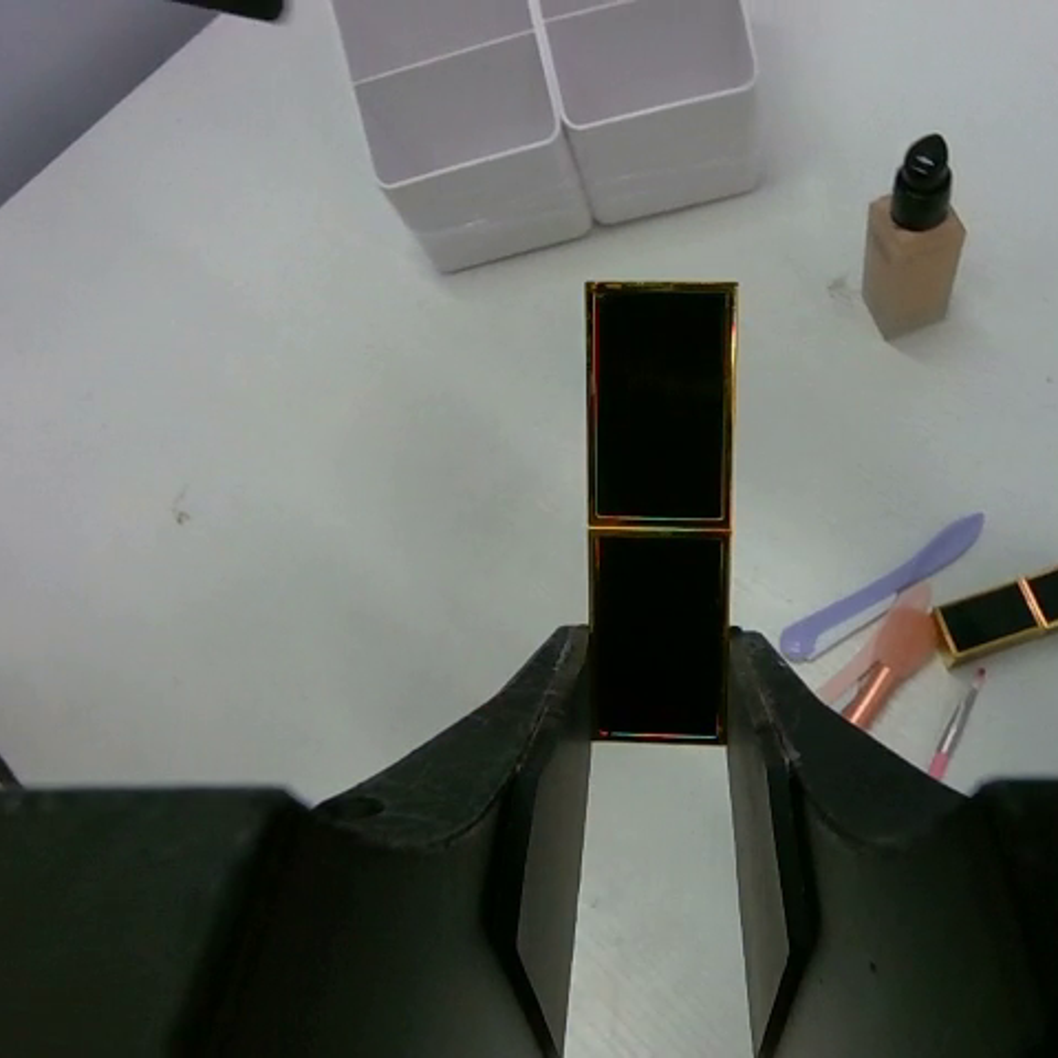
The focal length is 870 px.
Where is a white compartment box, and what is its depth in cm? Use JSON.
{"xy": [461, 115], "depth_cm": 43.1}
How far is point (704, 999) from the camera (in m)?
0.329
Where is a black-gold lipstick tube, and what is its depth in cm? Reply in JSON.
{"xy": [657, 336], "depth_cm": 12.9}
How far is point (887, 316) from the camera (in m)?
0.402
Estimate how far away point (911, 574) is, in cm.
37.3
